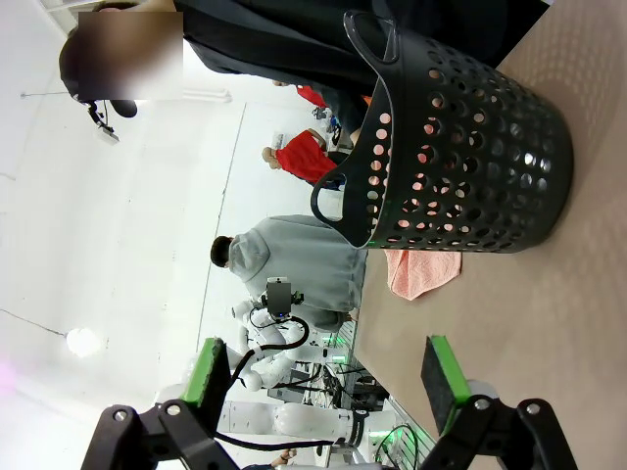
Where in the image do you see the towel, and how far from the camera (in cm)?
Answer:
x=420, y=269, 69.4 centimetres
The dark basket seen at x=460, y=147 — depth?
Answer:
26.8 centimetres.
Compare the point at x=576, y=117 with the point at x=143, y=153: which one is closer to the camera?
Answer:
The point at x=576, y=117.
